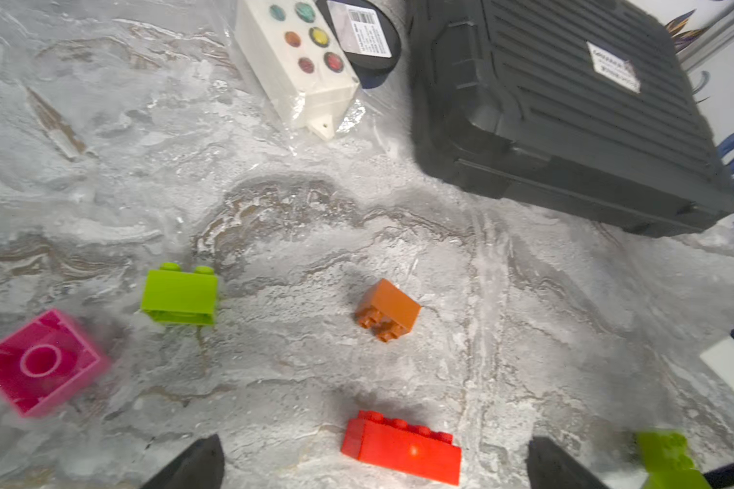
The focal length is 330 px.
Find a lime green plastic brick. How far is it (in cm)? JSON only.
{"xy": [180, 295], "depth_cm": 16.2}
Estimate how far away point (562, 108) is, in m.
0.267
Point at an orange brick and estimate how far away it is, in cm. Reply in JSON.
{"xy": [387, 311], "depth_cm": 20.1}
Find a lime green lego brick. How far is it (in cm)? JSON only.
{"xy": [670, 488], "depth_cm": 23.0}
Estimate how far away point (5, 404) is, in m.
0.151
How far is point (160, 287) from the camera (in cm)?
16.0
